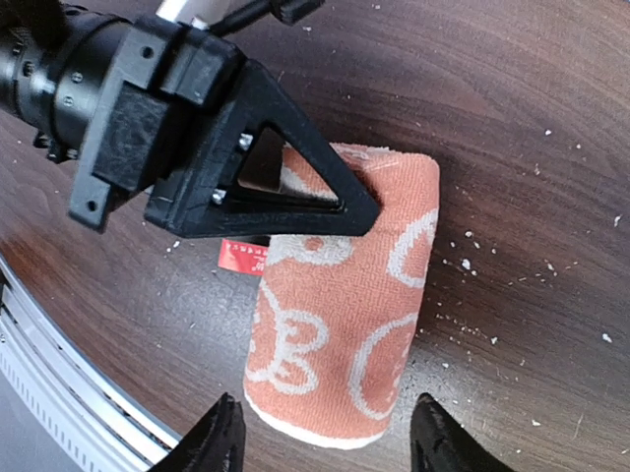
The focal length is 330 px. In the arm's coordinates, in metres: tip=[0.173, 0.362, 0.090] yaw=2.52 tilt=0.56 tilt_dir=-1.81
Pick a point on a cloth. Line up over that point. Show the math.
Cloth: at (336, 317)
Spot straight below the gripper: (345, 375)
Offset right in the image ≈ -0.003 m
Offset up in the image ≈ 0.025 m
Image right, in the arm's axes = (cos(yaw), sin(yaw)) = (cos(2.52), sin(2.52)) = (-0.813, 0.582)
Image up, in the arm's axes = (-sin(yaw), cos(yaw)) = (-0.582, -0.813)
Move = offset right × image right + offset up × image up = -0.003 × (-0.813, 0.582) + 0.025 × (-0.582, -0.813) = (-0.012, -0.022) m
Target = tip + move = (0.173, 0.362) + (-0.012, -0.022) = (0.161, 0.340) m
Length of the move = √((-0.012)² + (-0.022)²) = 0.025 m
Lined up already (within 0.02 m)? 0.025 ≥ 0.02, so no
